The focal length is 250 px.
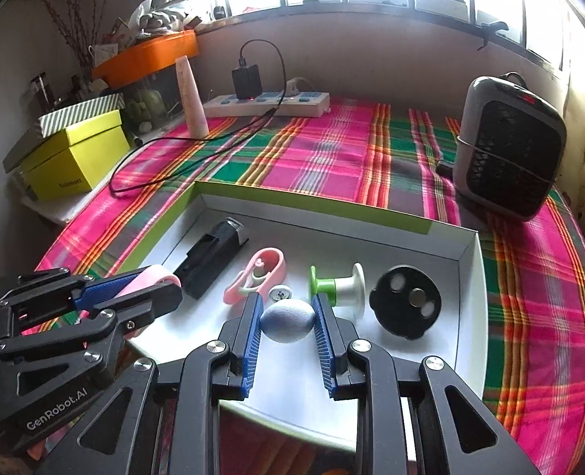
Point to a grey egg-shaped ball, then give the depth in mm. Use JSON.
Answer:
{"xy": [287, 320], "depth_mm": 101}

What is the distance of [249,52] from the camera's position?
0.445 metres

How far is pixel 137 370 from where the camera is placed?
2.32 inches

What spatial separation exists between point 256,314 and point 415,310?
0.302ft

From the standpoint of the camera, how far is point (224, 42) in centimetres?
43.4

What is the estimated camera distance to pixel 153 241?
0.575 feet

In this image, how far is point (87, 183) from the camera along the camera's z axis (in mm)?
308

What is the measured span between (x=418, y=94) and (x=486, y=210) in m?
0.343

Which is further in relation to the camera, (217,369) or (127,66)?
(127,66)

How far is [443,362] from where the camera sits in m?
0.064

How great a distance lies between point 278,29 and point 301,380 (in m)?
0.604

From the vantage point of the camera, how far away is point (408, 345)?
129 millimetres

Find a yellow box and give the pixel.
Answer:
[73, 163]

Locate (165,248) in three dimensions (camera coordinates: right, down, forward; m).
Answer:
(-0.108, 0.009, 0.189)

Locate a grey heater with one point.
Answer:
(510, 147)

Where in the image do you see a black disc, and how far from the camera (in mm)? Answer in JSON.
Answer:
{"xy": [406, 308], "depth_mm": 128}

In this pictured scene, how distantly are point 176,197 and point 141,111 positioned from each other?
0.371m

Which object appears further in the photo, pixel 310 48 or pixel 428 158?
pixel 310 48

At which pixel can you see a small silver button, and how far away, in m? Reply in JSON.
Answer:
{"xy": [279, 292], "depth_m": 0.126}

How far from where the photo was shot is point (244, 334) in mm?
85

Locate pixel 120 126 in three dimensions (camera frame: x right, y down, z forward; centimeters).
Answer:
(-34.6, -22.6, 36.8)

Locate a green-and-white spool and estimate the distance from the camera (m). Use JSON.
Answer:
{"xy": [339, 288], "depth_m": 0.134}

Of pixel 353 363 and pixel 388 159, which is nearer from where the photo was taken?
pixel 353 363
